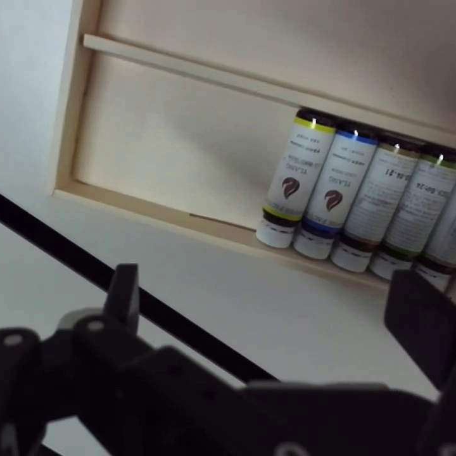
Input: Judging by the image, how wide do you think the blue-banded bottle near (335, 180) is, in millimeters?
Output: It's about 23 mm across.
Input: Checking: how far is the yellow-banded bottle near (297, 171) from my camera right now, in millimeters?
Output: Looks like 261 mm.
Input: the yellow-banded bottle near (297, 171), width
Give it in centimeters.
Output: I'd put it at 2.3 cm.
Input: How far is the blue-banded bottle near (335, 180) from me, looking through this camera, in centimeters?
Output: It's about 26.1 cm away.
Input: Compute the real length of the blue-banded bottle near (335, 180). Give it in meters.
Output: I make the blue-banded bottle near (335, 180) about 0.076 m.
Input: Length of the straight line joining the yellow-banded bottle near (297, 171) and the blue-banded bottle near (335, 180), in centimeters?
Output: About 2.2 cm apart.
